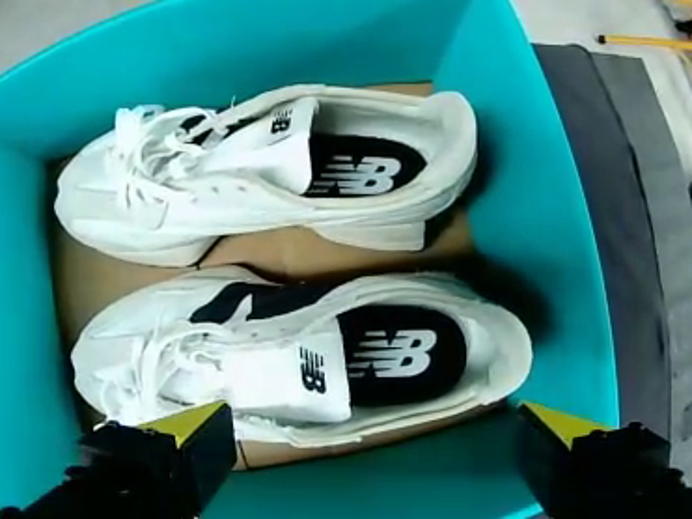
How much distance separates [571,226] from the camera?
0.162 meters

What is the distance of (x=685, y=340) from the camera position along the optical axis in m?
0.304

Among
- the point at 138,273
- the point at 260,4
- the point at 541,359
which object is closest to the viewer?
the point at 260,4

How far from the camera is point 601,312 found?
150 mm

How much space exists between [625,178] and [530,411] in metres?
0.338

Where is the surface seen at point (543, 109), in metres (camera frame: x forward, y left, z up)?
(0.162, -0.094, 0.073)

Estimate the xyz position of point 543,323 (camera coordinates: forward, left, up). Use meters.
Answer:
(0.201, -0.112, -0.037)

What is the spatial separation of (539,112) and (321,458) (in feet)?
0.890

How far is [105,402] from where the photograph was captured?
203 millimetres

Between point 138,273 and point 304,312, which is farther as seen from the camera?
point 138,273

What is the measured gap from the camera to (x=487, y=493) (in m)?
0.170

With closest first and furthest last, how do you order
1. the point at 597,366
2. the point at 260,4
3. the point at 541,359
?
the point at 597,366 < the point at 260,4 < the point at 541,359

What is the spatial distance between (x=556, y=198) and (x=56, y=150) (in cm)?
36.4

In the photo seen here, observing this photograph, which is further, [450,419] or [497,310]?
[450,419]

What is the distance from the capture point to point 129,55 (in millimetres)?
186

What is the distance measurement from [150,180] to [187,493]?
0.546 ft

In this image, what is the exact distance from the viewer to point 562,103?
0.317 meters

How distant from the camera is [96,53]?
0.558ft

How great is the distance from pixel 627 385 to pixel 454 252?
22.8cm

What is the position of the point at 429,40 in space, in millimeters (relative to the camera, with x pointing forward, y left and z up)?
(242, -56, 155)

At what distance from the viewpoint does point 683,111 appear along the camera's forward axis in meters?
1.205

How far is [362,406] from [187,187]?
0.151 metres

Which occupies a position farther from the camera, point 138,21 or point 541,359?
point 541,359
